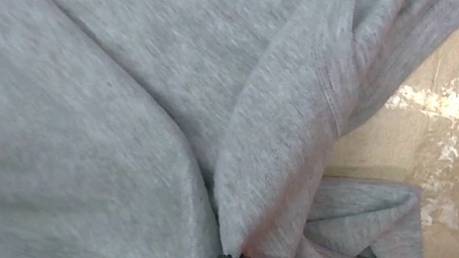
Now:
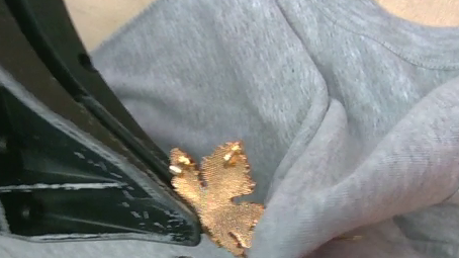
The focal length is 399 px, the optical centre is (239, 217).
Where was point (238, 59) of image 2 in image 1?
[39, 85]
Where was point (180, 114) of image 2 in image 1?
[2, 158]
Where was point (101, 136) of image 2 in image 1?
moved
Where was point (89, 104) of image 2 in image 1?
moved
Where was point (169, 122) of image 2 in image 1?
out of view
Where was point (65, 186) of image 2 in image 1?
out of view
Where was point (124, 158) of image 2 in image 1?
moved
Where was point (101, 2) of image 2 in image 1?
out of view
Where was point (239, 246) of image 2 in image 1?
moved
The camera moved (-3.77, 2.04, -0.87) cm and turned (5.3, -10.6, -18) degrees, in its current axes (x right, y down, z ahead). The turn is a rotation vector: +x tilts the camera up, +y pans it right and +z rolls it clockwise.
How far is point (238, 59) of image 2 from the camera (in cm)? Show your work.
Same point in image 1: (39, 85)
Lens distortion: small
With the camera's turn undone = (39, 85) rotated by (-5.3, 10.6, 18) degrees = (167, 92)
Disparity in x = 167 - 238 = -71 px
Pixels from centre = 167 - 239 = -72 px
Depth = (focal length · move right - pixels from centre · move ahead) / disparity = (399 · (-3.77) - (-72) · (-0.87)) / (-71) = (-1504.23 - 62.64) / (-71) = -1566.87 / (-71) = 22.1 cm
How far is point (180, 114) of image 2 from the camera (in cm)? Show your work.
Same point in image 1: (2, 158)
Lens distortion: small
With the camera's turn undone = (2, 158) rotated by (-5.3, 10.6, 18) degrees = (115, 145)
Disparity in x = 115 - 180 = -65 px
Pixels from centre = 115 - 239 = -124 px
Depth = (focal length · move right - pixels from centre · move ahead) / disparity = (399 · (-3.77) - (-124) · (-0.87)) / (-65) = (-1504.23 - 107.88) / (-65) = -1612.11 / (-65) = 24.8 cm
